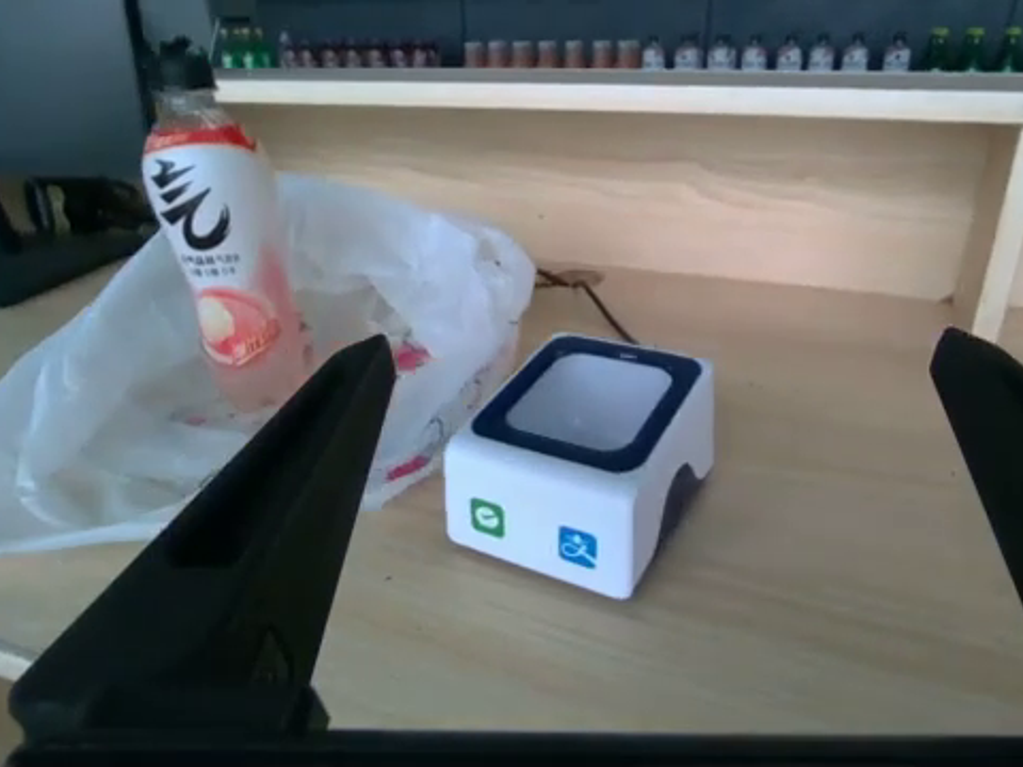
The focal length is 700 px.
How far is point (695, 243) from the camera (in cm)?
64.5
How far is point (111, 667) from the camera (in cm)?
6.1
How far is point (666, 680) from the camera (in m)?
0.278
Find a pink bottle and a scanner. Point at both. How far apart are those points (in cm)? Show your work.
Pink bottle: at (216, 254), depth ≈ 40.7 cm
Scanner: at (576, 463), depth ≈ 29.9 cm
Difference across the image ≈ 24.0 cm
Depth difference = 40.7 - 29.9 = 10.8 cm
Straight-line distance = √(difference across the image² + depth difference²) = √(24.0² + 10.8²) = 26.3 cm
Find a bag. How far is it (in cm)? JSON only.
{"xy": [67, 461], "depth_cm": 37.5}
